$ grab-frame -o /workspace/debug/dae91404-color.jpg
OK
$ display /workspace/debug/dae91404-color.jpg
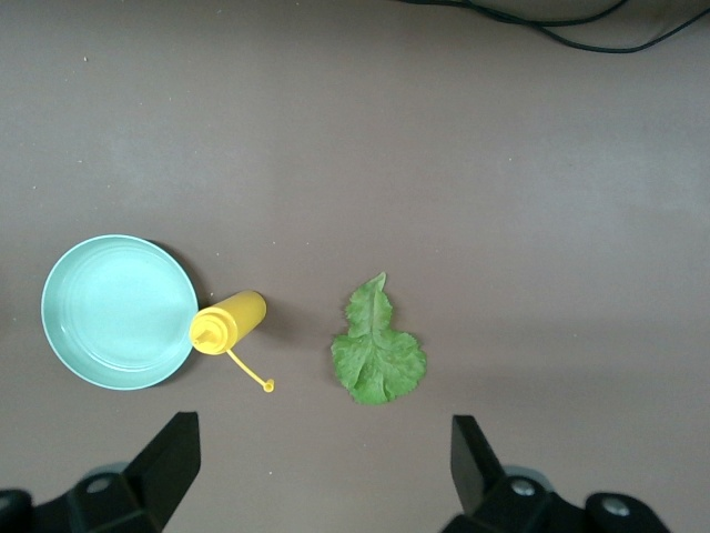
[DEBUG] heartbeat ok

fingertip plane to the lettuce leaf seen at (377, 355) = 38.0 cm
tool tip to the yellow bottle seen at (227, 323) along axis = 25.4 cm
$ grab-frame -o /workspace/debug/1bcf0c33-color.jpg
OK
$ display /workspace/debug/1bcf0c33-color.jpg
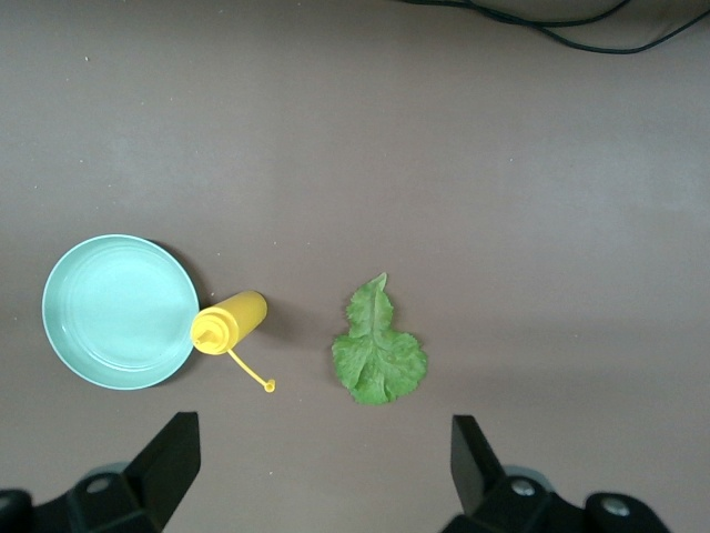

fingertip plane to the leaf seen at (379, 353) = 38.0 cm
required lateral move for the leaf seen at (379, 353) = right
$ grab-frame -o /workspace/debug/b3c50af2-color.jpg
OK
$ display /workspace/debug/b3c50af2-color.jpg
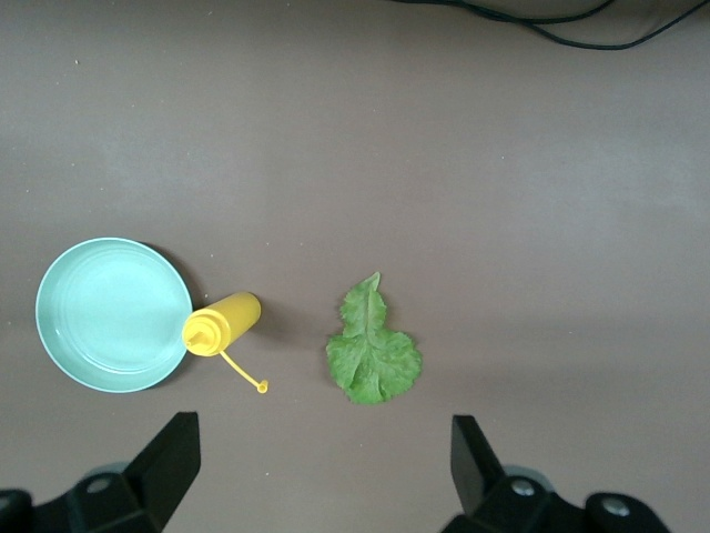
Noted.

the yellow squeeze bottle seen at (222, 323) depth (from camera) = 41.9 cm
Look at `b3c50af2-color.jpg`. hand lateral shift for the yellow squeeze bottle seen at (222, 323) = left by 11.9 cm
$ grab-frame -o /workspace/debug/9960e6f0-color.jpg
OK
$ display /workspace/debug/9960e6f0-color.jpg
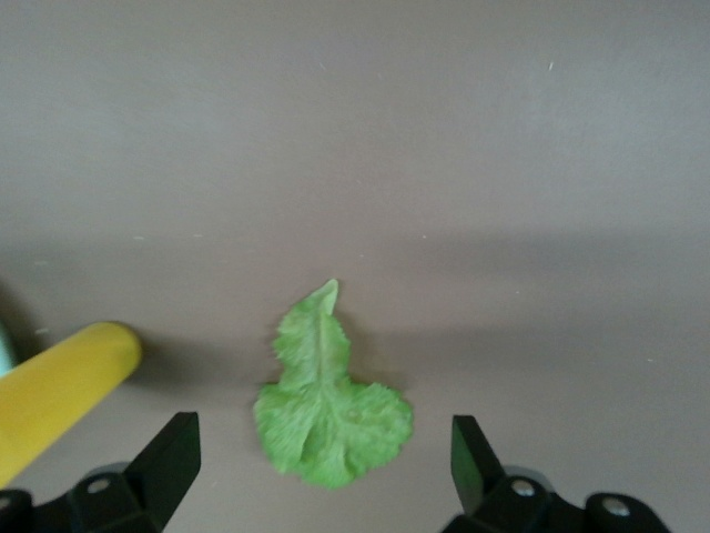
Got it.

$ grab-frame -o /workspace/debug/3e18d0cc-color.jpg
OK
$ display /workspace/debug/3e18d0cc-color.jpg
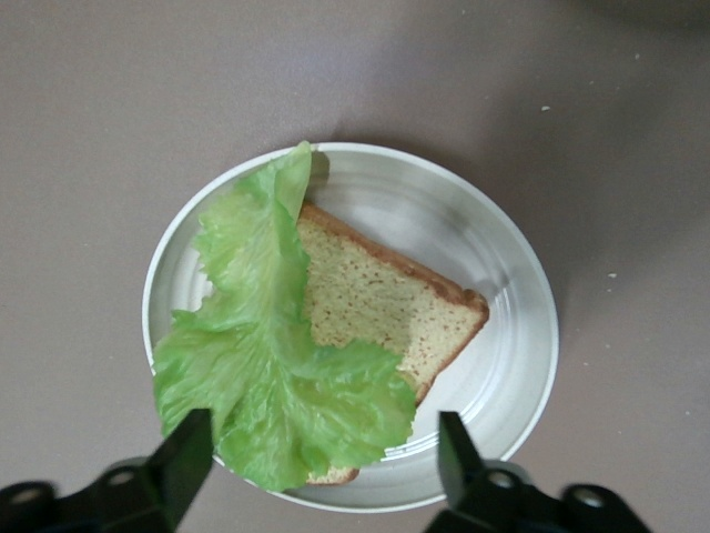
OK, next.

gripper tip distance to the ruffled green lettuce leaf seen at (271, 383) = 4.8 cm
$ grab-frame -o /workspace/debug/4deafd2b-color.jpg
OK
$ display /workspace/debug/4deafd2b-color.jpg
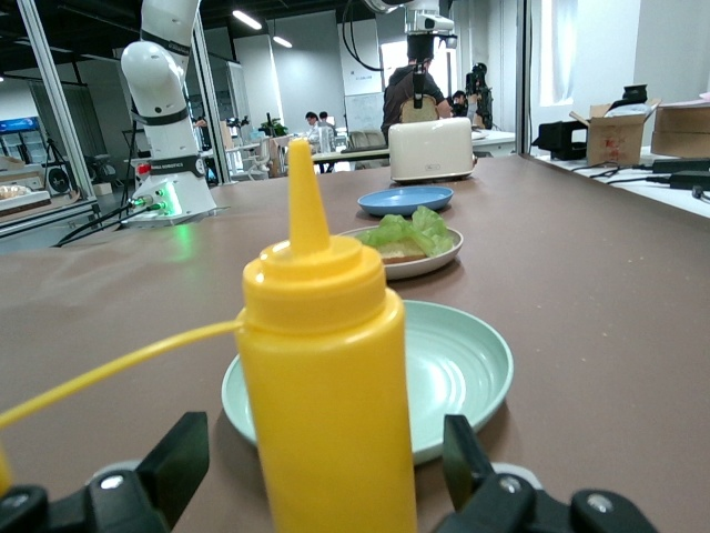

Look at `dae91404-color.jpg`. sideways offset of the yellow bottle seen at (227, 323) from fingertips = left by 11.3 cm
